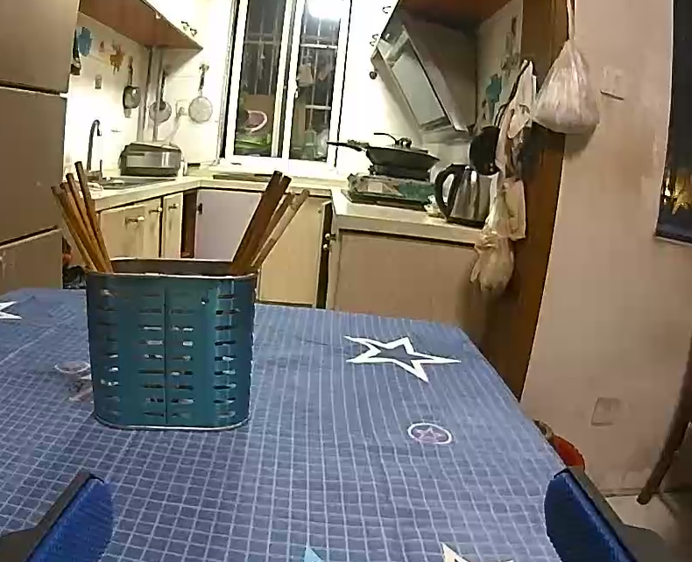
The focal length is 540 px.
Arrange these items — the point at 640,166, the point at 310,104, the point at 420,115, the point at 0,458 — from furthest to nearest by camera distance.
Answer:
the point at 310,104
the point at 420,115
the point at 640,166
the point at 0,458

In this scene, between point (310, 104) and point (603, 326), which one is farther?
point (310, 104)

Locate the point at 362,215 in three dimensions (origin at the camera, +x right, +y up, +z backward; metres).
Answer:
(0.052, 0.210, -1.732)

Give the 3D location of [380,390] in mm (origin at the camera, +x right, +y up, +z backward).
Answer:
(38, -120, -582)

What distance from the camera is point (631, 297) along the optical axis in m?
1.47

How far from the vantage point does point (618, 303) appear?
1472 millimetres

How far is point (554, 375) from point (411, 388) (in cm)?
107.0

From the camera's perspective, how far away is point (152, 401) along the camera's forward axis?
43.9cm

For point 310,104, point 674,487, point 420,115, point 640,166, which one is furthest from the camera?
point 310,104

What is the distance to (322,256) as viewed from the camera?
3006mm

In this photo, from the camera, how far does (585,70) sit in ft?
4.22

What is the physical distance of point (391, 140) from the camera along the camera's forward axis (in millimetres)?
2674

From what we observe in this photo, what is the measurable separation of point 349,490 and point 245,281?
190 mm

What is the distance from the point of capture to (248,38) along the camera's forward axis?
11.146ft

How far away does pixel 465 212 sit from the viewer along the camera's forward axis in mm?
1807

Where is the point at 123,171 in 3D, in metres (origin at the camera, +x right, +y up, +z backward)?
(-1.341, 0.682, -3.036)

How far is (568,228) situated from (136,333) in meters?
1.28

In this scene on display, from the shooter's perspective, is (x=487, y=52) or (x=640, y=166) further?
(x=487, y=52)

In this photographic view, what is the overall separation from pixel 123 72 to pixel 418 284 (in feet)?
7.64

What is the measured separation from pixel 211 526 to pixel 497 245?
1329 mm

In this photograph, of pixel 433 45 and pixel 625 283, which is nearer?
pixel 625 283

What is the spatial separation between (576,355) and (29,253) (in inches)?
59.44

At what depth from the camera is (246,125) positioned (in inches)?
139.57
